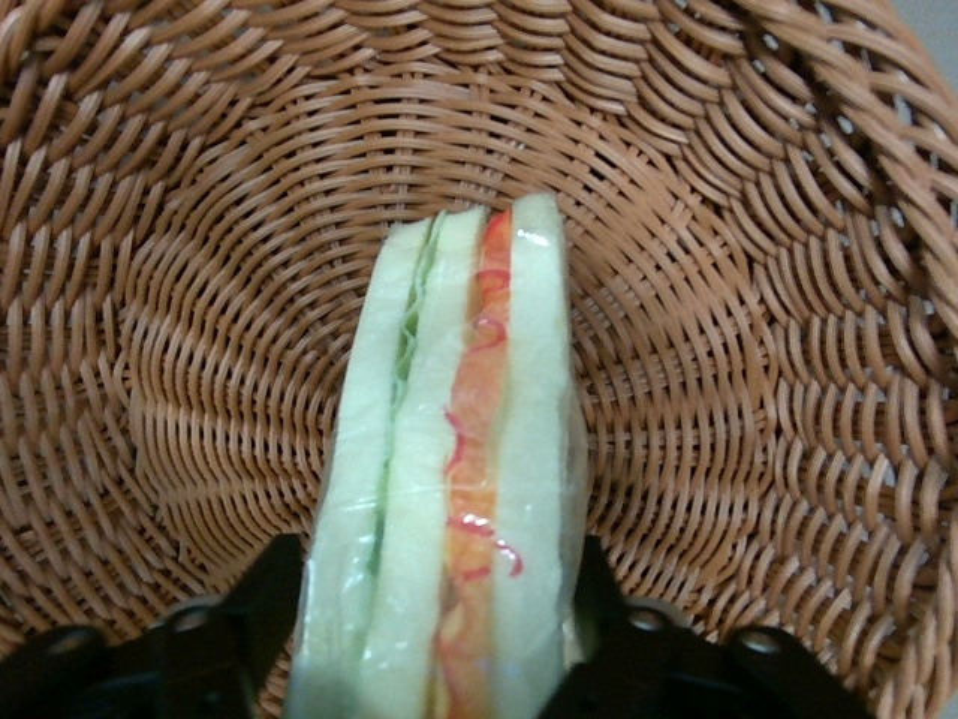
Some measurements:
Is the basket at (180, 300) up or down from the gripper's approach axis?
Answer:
up
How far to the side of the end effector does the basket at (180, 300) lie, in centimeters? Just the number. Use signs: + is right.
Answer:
-8.7
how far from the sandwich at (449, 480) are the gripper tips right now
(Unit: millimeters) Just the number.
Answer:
66
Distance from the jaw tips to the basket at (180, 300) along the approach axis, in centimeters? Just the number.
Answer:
3.9
